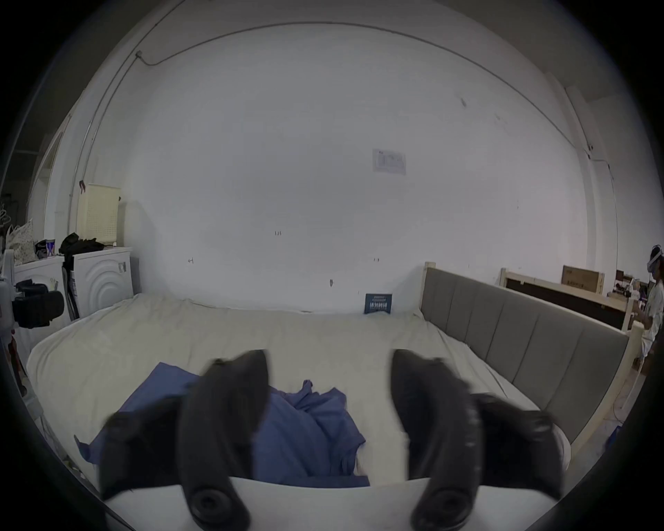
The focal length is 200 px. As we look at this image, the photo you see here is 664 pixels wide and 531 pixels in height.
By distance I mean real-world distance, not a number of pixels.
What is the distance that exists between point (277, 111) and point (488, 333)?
5.524 feet

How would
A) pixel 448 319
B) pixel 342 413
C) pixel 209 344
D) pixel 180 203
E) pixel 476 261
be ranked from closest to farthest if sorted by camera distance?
pixel 342 413 < pixel 209 344 < pixel 448 319 < pixel 180 203 < pixel 476 261

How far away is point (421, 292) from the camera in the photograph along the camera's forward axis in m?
1.165

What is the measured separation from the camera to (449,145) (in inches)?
44.25

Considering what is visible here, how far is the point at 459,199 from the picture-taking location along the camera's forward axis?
118.2 cm

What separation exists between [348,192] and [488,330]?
1027mm

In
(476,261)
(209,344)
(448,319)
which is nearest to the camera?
(209,344)

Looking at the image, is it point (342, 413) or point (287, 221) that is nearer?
point (342, 413)

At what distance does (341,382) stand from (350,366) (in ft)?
0.309

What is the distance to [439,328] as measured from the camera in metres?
0.846

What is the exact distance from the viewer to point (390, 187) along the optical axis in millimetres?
1153

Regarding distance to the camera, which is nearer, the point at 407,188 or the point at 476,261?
the point at 407,188

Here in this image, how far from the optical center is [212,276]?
3.806 ft

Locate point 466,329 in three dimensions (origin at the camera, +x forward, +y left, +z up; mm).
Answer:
(676, -566, -267)

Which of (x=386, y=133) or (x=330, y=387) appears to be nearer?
(x=330, y=387)

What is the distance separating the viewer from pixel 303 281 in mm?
1196

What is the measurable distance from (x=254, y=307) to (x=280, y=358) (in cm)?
64.5

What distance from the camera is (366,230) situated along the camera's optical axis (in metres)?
1.180

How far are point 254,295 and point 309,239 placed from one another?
504 millimetres

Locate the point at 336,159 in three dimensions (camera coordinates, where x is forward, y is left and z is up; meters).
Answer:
(1.113, -0.027, 0.663)

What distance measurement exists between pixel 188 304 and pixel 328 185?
3.765 ft

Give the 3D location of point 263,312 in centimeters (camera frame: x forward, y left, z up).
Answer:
(108.0, 40.4, -27.0)

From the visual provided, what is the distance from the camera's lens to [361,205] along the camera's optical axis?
45.62 inches
